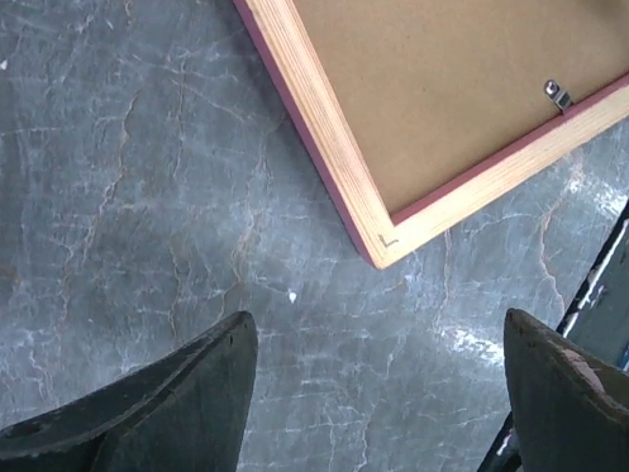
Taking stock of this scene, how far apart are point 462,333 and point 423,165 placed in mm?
99

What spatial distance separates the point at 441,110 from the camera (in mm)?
237

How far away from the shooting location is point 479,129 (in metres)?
0.244

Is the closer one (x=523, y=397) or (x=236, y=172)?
(x=523, y=397)

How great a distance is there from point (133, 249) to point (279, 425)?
0.360 ft

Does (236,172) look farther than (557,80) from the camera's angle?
No

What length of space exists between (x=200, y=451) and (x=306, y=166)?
151 mm

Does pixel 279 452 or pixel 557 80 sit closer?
pixel 557 80

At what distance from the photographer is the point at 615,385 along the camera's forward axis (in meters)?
0.086

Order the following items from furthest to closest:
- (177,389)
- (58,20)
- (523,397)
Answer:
(58,20)
(523,397)
(177,389)

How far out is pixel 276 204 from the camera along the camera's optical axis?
0.774 ft

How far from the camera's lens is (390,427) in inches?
11.30

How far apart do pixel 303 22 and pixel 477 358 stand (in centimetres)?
19.4

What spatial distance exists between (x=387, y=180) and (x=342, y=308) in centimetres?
6.5

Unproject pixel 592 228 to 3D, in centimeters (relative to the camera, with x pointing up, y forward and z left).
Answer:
(0.5, 29.3, -15.8)

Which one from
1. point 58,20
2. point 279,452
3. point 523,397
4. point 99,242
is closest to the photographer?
point 523,397

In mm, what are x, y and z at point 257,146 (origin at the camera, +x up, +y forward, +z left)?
(36, 227, 22)

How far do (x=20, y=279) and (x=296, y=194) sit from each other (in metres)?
0.108

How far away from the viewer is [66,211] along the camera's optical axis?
0.214 metres

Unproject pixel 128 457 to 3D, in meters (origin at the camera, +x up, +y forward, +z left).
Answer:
(-0.030, 0.075, 0.024)

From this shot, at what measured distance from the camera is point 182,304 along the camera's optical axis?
23.6 cm

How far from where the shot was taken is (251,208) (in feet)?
0.766

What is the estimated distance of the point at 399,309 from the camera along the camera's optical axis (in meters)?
0.268
